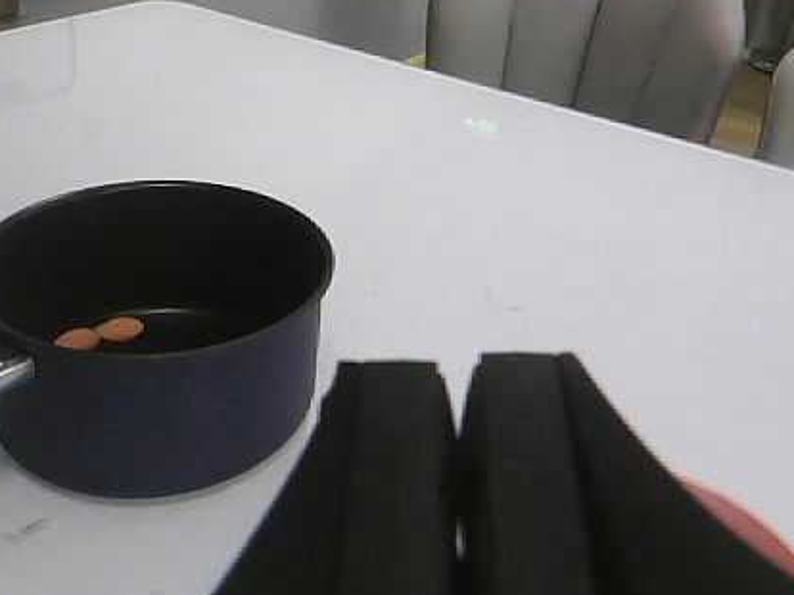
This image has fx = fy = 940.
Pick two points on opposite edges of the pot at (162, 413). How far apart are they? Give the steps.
True size ≈ 15.8 cm
Edges: (52, 482), (100, 186)
Size in pixels = √((100 - 52)² + (482 - 186)²) = 300 px
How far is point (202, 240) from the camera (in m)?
0.554
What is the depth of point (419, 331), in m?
0.585
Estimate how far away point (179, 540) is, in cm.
41.5
